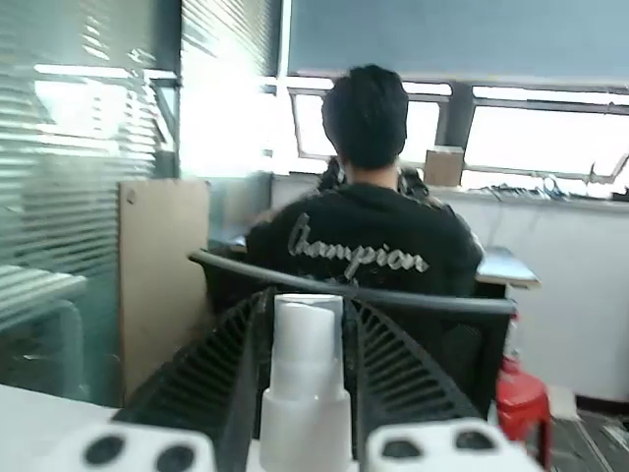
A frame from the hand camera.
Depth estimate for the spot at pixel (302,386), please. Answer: 0.13 m
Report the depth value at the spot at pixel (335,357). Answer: 0.13 m
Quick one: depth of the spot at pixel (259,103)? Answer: 2.04 m
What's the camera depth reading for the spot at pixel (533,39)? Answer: 1.96 m
